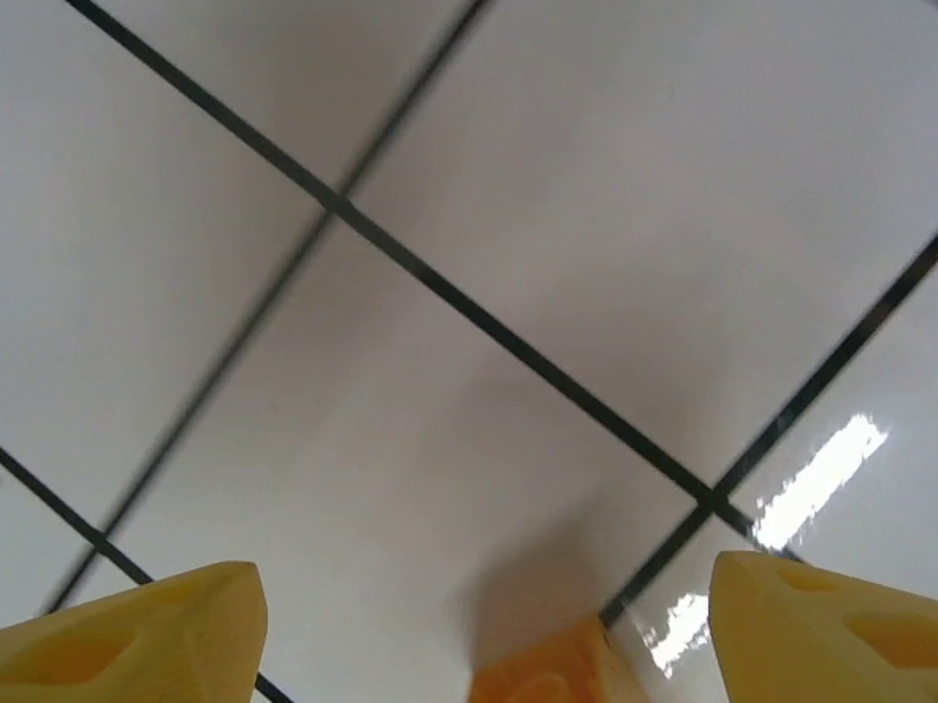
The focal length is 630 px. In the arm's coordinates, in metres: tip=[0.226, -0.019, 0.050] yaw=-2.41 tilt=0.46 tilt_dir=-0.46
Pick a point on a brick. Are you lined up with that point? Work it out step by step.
Brick: at (542, 695)
Where the gripper would land: (516, 515)
Gap right in the image: about 0.007 m
Gap up in the image: about -0.028 m
Image right, in the arm's axes = (cos(yaw), sin(yaw)) = (cos(-2.41), sin(-2.41)) = (-0.744, -0.668)
Image up, in the arm's axes = (-sin(yaw), cos(yaw)) = (0.668, -0.744)
Move = gap right * image right + gap up * image up = 0.007 * (-0.744, -0.668) + (-0.028) * (0.668, -0.744) = (-0.024, 0.016) m
Goal = tip + move = (0.226, -0.019) + (-0.024, 0.016) = (0.202, -0.003) m
Distance to move = sqrt((-0.024)^2 + 0.016^2) = 0.029 m
Lined up (within 0.02 m)? 0.029 >= 0.02, so no
